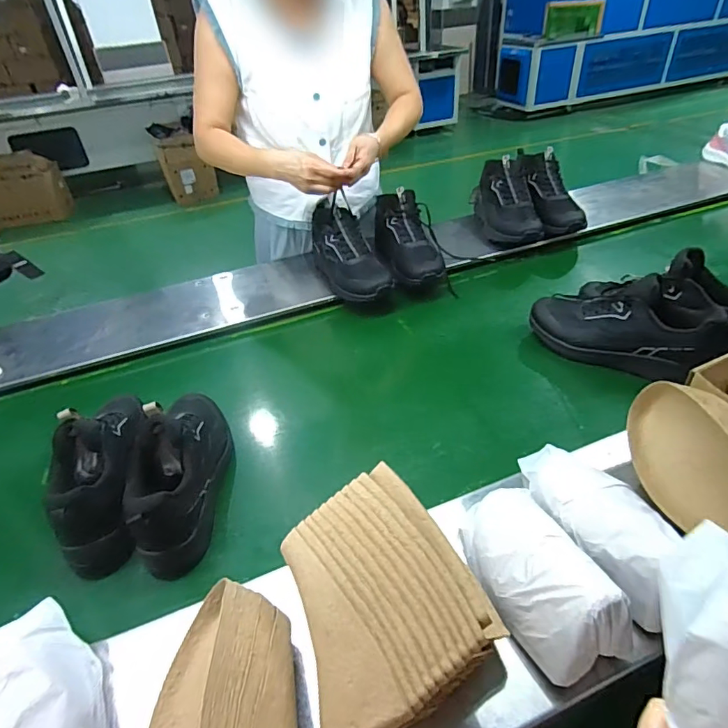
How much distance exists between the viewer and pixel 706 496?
1.814ft

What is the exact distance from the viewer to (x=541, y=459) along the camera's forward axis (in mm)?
610

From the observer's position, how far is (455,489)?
65.0cm

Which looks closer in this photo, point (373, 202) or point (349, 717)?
point (349, 717)

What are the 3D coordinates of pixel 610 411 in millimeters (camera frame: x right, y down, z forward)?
(387, 74, 748)

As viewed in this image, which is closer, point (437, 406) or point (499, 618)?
point (499, 618)

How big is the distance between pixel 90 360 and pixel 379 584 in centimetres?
78.0

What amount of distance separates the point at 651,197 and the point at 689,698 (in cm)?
135.0

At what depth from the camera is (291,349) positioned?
96.3 cm

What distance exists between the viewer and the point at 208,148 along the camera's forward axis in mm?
979

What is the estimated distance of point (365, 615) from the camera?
40.6 centimetres

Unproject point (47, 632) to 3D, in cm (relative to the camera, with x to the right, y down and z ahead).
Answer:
(-30.2, 25.6, 45.5)

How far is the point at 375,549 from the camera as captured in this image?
437 millimetres

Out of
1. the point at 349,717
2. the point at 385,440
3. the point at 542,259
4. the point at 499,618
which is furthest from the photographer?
the point at 542,259

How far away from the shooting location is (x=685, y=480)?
56.7 cm

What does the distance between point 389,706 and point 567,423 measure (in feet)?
1.63

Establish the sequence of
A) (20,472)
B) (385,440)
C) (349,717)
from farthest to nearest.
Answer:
(20,472) → (385,440) → (349,717)

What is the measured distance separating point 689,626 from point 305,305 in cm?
87.0

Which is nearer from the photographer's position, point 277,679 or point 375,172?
point 277,679

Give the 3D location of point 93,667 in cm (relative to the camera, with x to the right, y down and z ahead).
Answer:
(-26.6, 29.8, 46.7)

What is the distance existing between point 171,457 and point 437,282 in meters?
0.63

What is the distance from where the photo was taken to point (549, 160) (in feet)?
3.81

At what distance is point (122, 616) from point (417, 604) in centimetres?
38.7
